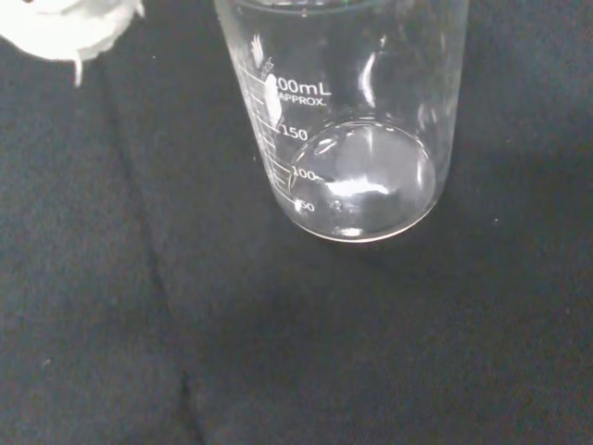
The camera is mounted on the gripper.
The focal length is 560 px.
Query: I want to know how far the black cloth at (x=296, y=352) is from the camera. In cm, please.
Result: Around 18.7cm.
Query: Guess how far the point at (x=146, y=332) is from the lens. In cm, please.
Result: Around 19.6cm.
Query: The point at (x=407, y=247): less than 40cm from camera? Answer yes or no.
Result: Yes.
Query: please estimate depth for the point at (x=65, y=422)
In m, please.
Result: Around 0.184m.
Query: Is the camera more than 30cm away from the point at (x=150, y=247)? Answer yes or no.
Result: No.
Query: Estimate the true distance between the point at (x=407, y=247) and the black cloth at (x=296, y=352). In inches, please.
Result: Around 2.1in.
